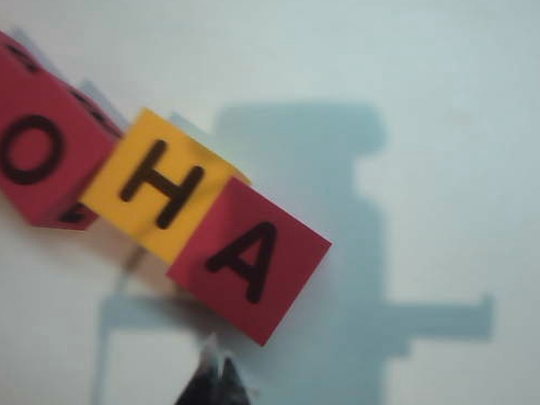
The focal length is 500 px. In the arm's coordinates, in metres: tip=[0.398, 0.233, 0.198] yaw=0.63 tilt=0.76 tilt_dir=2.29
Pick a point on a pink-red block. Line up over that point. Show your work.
Pink-red block: pixel (251, 256)
Spot straight below the gripper: (271, 322)
Offset right in the image ≈ -0.009 m
Offset up in the image ≈ 0.026 m
Image right, in the arm's axes = (cos(yaw), sin(yaw)) = (cos(0.63), sin(0.63)) = (0.808, 0.589)
Image up, in the arm's axes = (-sin(yaw), cos(yaw)) = (-0.589, 0.808)
Move = offset right × image right + offset up × image up = -0.009 × (0.808, 0.589) + 0.026 × (-0.589, 0.808) = (-0.023, 0.016) m
Goal = tip + move = (0.398, 0.233) + (-0.023, 0.016) = (0.375, 0.249) m
Distance to move = √((-0.023)² + 0.016²) = 0.028 m
Already lined up (within 0.02 m)? 0.028 ≥ 0.02, so no
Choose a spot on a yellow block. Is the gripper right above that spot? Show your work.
Yellow block: pixel (131, 204)
Spot straight below the gripper: (271, 322)
Offset right in the image ≈ -0.060 m
Offset up in the image ≈ 0.048 m
Image right, in the arm's axes = (cos(yaw), sin(yaw)) = (cos(0.63), sin(0.63)) = (0.808, 0.589)
Image up, in the arm's axes = (-sin(yaw), cos(yaw)) = (-0.589, 0.808)
Move = offset right × image right + offset up × image up = -0.060 × (0.808, 0.589) + 0.048 × (-0.589, 0.808) = (-0.077, 0.003) m
Goal = tip + move = (0.398, 0.233) + (-0.077, 0.003) = (0.321, 0.236) m
Distance to move = √((-0.077)² + 0.003²) = 0.077 m
Lined up (within 0.02 m)? 0.077 ≥ 0.02, so no
